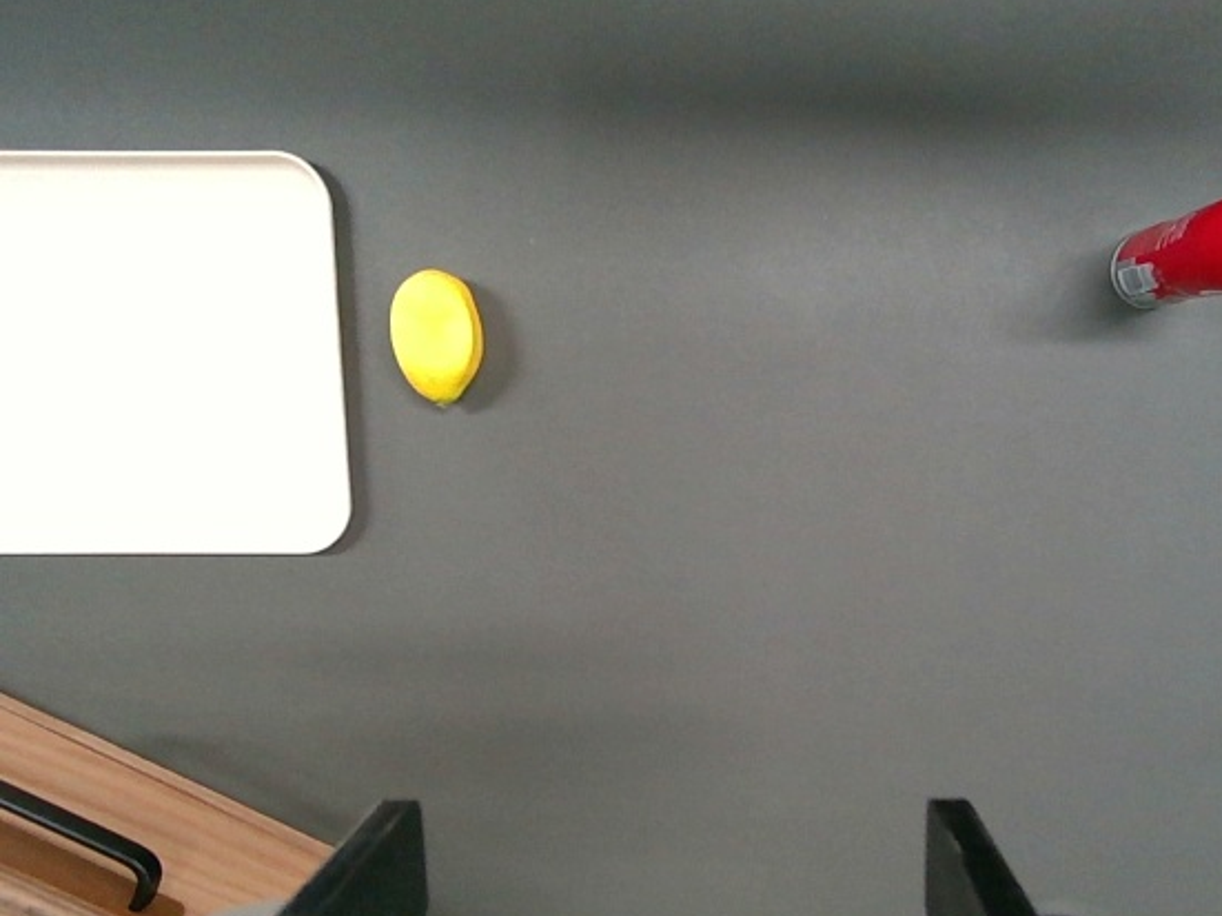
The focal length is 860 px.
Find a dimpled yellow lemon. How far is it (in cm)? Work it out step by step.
Position in the image: (435, 327)
Endpoints: (436, 269), (436, 402)
Apparent size = 402 - 269 = 133 px
Physical size ~ 8.5 cm
Distance from the camera = focal length * physical size / apparent size = 860 * 8.5 / 133 = 55.0 cm
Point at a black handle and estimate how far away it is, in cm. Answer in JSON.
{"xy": [16, 799], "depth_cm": 49.3}
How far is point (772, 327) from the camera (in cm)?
58.6
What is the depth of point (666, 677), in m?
0.623
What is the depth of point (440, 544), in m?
0.606
